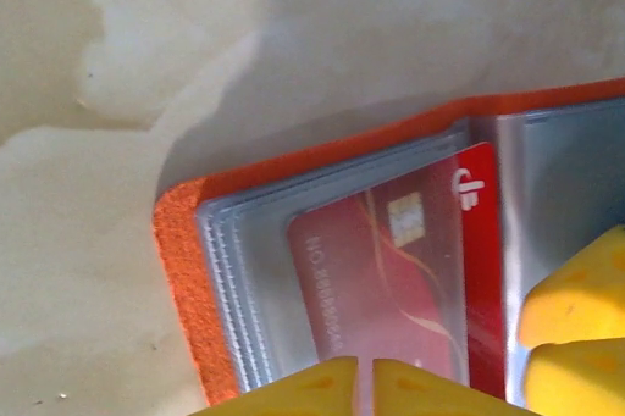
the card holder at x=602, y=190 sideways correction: right 65 millimeters
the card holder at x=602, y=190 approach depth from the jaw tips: 51 millimeters
